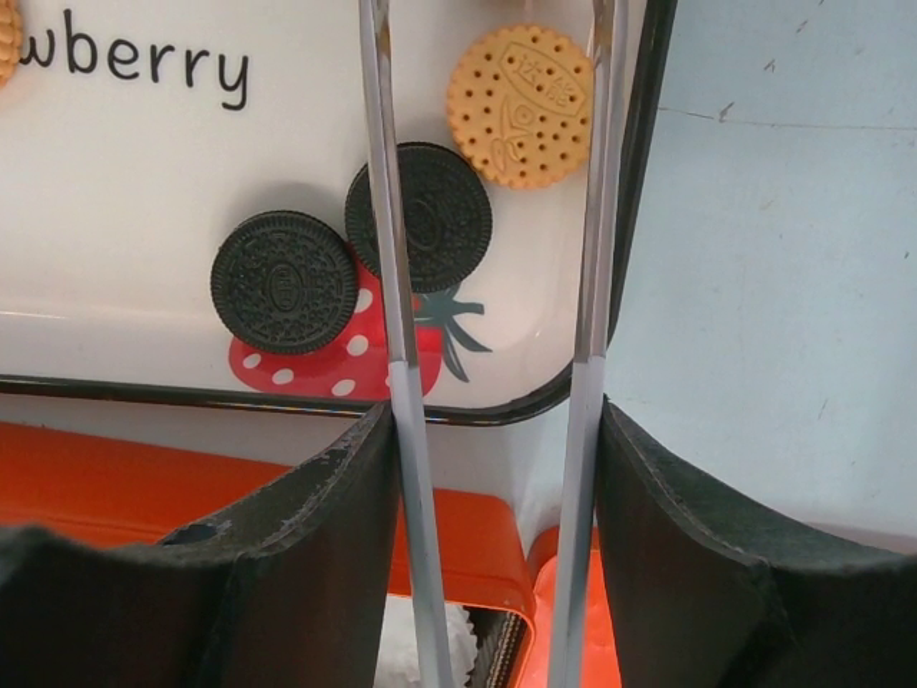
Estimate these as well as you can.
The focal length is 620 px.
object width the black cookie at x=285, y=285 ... 0.05 metres
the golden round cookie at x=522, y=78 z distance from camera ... 0.19 metres
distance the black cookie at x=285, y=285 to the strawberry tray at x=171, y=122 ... 0.06 metres
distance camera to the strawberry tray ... 0.19 metres
